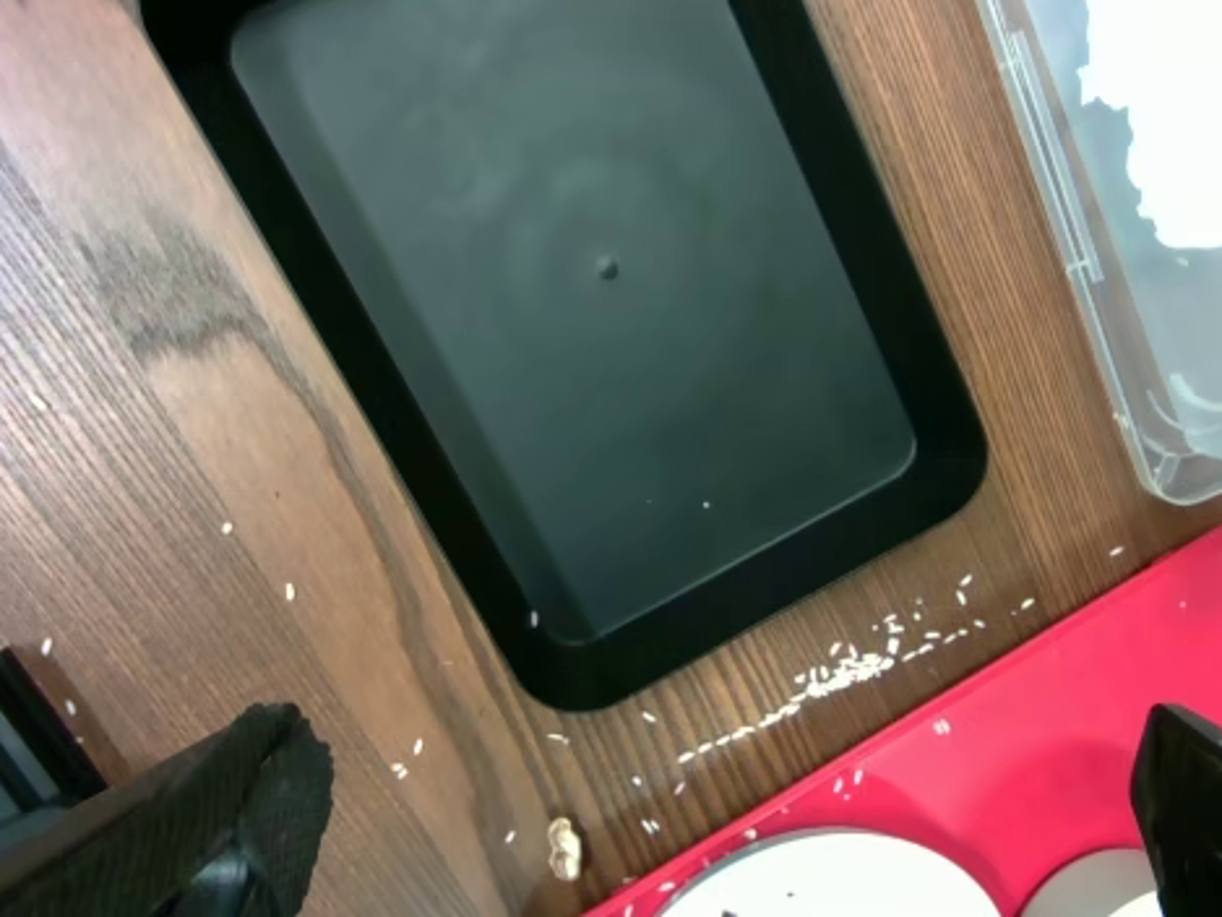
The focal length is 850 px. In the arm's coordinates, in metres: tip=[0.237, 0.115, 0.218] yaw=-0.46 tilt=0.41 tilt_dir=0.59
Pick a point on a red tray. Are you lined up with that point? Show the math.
Red tray: pixel (994, 782)
Where the gripper would land: (599, 475)
Offset right in the image ~ 0.172 m
Offset up in the image ~ -0.140 m
Image right, in the arm's axes = (cos(yaw), sin(yaw)) = (cos(-0.46), sin(-0.46)) = (0.896, -0.444)
Image up, in the arm's axes = (-sin(yaw), cos(yaw)) = (0.444, 0.896)
Move = offset right * image right + offset up * image up = 0.172 * (0.896, -0.444) + (-0.140) * (0.444, 0.896) = (0.092, -0.202) m
Goal = tip + move = (0.237, 0.115) + (0.092, -0.202) = (0.329, -0.087) m
Distance to move = sqrt(0.092**2 + (-0.202)**2) = 0.222 m
Lined up (within 0.02 m)? 0.222 >= 0.02, so no
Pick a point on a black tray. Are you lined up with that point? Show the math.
Black tray: pixel (548, 162)
Where the gripper would land: (599, 475)
Offset right in the image ~ -0.018 m
Offset up in the image ~ 0.114 m
Image right, in the arm's axes = (cos(yaw), sin(yaw)) = (cos(-0.46), sin(-0.46)) = (0.896, -0.444)
Image up, in the arm's axes = (-sin(yaw), cos(yaw)) = (0.444, 0.896)
Move = offset right * image right + offset up * image up = -0.018 * (0.896, -0.444) + 0.114 * (0.444, 0.896) = (0.034, 0.110) m
Goal = tip + move = (0.237, 0.115) + (0.034, 0.110) = (0.271, 0.225) m
Distance to move = sqrt(0.034**2 + 0.110**2) = 0.115 m
Lined up (within 0.02 m)? 0.115 >= 0.02, so no
